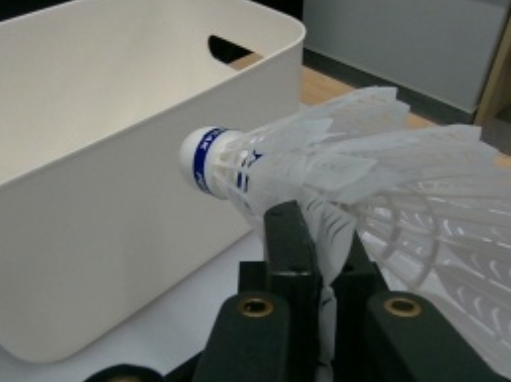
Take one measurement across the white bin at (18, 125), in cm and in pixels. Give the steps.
Actual size ≈ 22.9 cm
Edge pixels: (43, 10), (134, 311)
Size in pixels = √((134 - 43)² + (311 - 10)²) = 314 px
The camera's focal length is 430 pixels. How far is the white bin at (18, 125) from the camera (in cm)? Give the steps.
Depth = focal length × actual size / size in pixels = 430 × 22.9 / 314 = 31.4 cm
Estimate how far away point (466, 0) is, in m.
1.251
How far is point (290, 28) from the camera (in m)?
0.294
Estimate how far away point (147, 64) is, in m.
0.391
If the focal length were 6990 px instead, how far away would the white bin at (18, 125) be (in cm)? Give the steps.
Depth = focal length × actual size / size in pixels = 6990 × 22.9 / 314 = 509.8 cm
